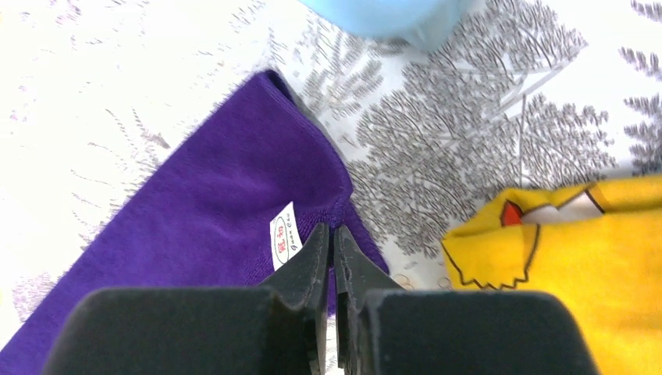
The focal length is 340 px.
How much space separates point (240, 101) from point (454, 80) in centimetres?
12.0

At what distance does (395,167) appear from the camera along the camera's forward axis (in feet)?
0.596

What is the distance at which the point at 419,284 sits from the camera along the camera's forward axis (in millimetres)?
186

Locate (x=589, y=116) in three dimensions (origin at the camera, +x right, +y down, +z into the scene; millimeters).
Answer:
(112, -33, 146)

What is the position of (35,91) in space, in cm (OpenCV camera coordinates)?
(-25.7, -8.6, 28.8)

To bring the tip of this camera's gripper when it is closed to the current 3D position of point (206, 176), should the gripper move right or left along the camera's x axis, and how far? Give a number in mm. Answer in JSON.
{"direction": "left", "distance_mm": 83}

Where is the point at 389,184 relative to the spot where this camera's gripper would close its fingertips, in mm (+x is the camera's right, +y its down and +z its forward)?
(31, -21, 35)

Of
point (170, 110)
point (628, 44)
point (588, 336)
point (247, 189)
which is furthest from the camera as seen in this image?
point (170, 110)

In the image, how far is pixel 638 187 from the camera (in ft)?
0.426

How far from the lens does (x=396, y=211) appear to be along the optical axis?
0.607 ft

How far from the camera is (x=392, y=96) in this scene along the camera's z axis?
0.176 m

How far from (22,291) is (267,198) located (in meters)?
0.327

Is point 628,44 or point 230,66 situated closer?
point 628,44

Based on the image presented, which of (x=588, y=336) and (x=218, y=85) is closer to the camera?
(x=588, y=336)

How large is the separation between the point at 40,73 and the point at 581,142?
389 mm

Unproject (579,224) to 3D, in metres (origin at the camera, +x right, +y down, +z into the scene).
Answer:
(0.094, 0.013, 0.129)

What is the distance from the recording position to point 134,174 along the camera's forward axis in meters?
0.257

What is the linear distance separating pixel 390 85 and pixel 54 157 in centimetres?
29.9

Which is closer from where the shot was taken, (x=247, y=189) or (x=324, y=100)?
(x=324, y=100)

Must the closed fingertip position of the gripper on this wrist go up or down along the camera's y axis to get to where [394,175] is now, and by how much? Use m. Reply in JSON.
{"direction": "up", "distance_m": 0.026}

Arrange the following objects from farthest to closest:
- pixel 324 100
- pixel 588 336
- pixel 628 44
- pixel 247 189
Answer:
pixel 247 189
pixel 324 100
pixel 628 44
pixel 588 336

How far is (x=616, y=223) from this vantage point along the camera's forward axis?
125mm

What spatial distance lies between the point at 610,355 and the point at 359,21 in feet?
0.447

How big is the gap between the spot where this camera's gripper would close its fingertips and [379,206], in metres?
0.047

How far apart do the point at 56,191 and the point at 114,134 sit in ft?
0.320

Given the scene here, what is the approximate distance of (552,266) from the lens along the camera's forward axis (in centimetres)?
12.3

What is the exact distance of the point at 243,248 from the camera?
0.222m
